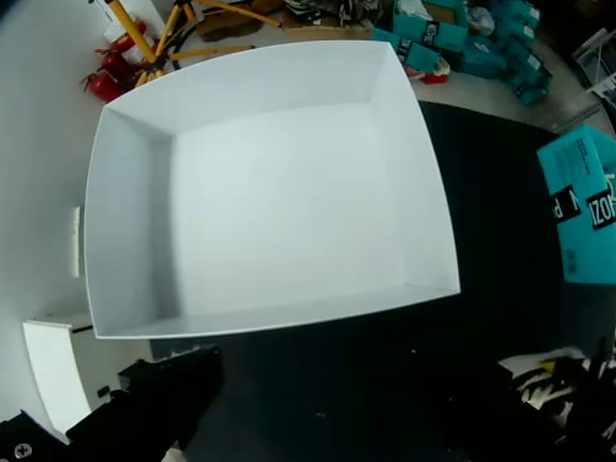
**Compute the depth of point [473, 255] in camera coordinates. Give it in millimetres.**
About 343 millimeters.

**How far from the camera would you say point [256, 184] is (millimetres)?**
It's roughly 359 millimeters from the lens.

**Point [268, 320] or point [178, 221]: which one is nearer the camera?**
The nearer one is point [268, 320].

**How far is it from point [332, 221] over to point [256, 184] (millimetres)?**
Looks like 119 millimeters.

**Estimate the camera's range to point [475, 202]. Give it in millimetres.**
I'd estimate 356 millimeters.

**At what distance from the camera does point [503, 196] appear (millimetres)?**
358 millimeters, roughly.

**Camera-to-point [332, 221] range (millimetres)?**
I'd estimate 350 millimeters.

